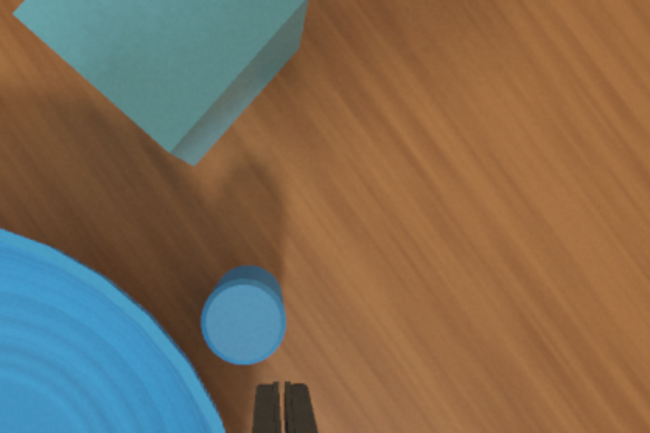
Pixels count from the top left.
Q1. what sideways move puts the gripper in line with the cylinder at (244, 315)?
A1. Left by 0.7cm.

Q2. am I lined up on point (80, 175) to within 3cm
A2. Nope.

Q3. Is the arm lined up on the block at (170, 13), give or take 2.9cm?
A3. Nope.

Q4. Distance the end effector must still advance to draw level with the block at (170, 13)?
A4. 7.6cm.

